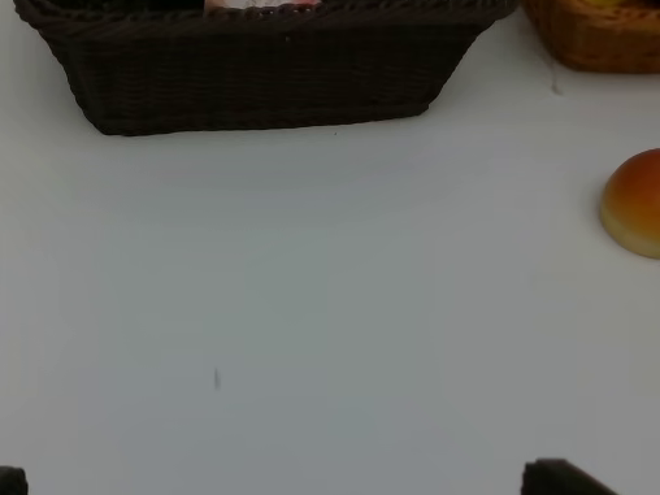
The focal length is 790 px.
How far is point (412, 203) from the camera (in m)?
0.51
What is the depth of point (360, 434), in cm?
40.2
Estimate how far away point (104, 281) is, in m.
0.46
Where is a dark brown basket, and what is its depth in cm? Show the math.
Location: (257, 72)
Opposite edges: (56, 58), (461, 58)
Apparent span = 461 − 56 = 405 px
Real span ≈ 25.7 cm
Distance from the camera = focal length × real span / apparent span = 790 × 25.7 / 405 = 50.1 cm
